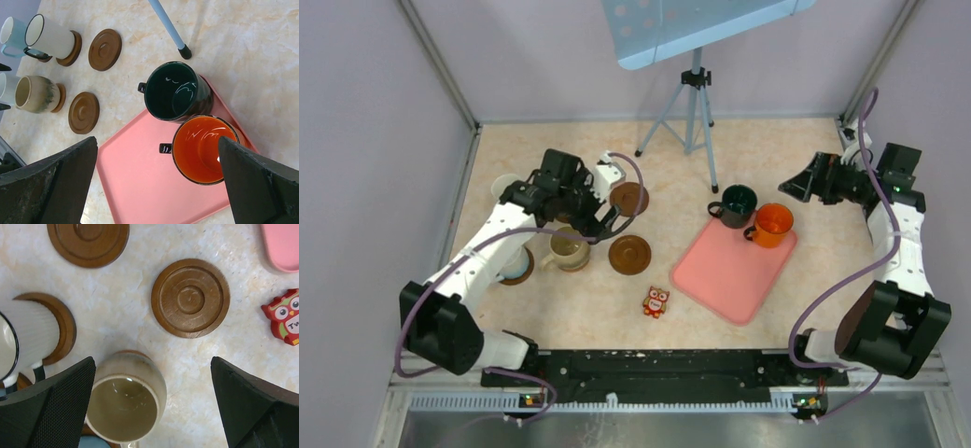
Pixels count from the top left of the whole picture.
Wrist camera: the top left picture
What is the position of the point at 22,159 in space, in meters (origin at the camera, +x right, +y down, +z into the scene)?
(-0.411, 0.155, 0.679)

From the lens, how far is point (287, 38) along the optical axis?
29.0 cm

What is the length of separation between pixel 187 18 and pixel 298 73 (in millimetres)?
228

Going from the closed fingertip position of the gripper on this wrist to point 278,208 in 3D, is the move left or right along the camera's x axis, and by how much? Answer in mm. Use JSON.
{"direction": "right", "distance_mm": 42}

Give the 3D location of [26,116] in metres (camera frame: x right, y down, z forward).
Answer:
(-0.419, 0.017, 0.713)

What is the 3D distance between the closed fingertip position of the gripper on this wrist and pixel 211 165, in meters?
0.20

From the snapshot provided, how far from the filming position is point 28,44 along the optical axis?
21.82 inches

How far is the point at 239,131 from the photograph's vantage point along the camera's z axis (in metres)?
0.28

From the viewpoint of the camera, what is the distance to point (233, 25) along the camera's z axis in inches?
13.48

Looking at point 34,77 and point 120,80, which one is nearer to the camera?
point 120,80

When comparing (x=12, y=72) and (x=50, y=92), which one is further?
(x=12, y=72)

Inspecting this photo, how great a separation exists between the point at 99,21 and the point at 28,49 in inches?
8.24

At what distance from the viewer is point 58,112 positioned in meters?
0.60

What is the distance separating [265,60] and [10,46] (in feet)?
2.17

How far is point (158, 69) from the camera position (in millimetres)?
309

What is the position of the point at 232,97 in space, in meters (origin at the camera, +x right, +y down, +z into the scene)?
(0.136, -0.024, 0.323)

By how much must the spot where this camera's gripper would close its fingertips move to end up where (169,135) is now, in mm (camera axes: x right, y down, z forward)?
(33, 23, 229)

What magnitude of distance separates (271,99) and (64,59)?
0.55m

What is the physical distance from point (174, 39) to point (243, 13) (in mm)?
127

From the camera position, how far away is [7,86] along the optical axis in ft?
2.00

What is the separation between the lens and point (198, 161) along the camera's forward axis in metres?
0.31

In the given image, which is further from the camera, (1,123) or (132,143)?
(1,123)

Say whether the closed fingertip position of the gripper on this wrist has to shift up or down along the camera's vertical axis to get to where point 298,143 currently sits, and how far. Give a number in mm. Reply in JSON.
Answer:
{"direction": "down", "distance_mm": 21}

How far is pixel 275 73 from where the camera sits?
0.29m

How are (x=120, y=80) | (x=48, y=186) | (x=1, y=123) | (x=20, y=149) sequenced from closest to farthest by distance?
(x=48, y=186) → (x=120, y=80) → (x=20, y=149) → (x=1, y=123)

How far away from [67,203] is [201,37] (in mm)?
358

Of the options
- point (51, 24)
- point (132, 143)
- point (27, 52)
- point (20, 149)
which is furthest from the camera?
point (20, 149)
